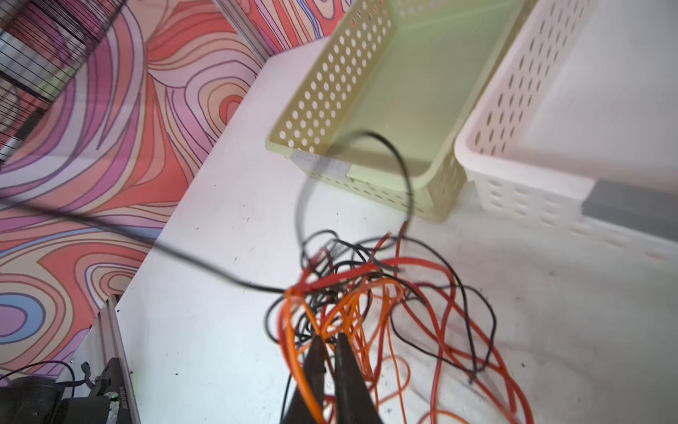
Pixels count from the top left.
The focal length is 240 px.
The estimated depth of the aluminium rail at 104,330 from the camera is 0.507 meters.
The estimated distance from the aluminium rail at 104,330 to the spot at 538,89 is 0.793 meters.
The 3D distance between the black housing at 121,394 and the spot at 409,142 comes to 0.537 meters.
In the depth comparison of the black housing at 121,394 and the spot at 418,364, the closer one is the spot at 418,364.
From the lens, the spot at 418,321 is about 0.191 meters away.
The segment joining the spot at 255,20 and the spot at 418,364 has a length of 0.791 meters.
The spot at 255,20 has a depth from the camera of 0.640 meters.
